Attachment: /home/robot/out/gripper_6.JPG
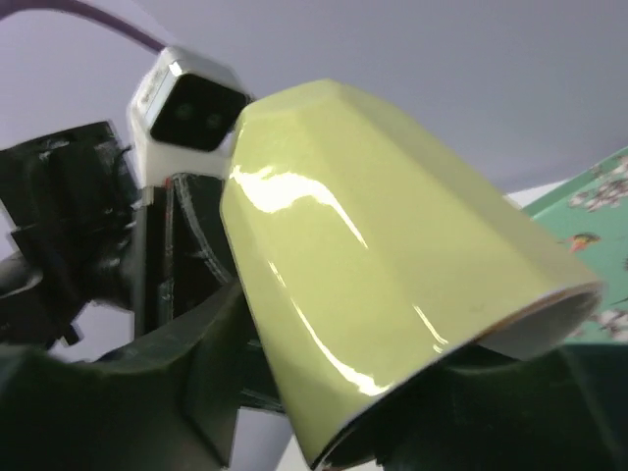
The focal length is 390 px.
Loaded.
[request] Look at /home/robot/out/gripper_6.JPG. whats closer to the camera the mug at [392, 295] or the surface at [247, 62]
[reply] mug at [392, 295]
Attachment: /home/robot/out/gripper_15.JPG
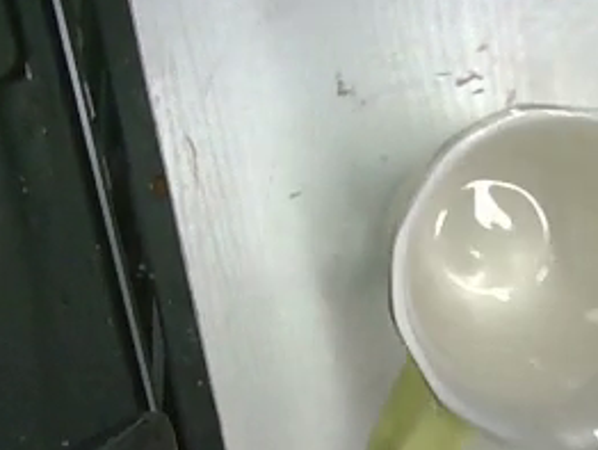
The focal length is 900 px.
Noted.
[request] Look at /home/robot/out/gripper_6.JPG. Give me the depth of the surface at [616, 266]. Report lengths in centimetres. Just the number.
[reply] 45.9
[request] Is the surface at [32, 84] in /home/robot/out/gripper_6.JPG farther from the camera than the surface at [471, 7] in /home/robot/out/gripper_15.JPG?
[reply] Yes
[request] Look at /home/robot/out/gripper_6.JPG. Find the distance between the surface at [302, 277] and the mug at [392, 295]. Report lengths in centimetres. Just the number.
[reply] 2.1
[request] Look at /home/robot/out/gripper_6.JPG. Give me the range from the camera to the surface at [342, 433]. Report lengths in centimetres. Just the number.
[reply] 7.8
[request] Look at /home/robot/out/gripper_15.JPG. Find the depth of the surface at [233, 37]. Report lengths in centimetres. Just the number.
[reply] 31.6
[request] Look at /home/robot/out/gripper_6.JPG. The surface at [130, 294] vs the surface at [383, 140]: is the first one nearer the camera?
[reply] No
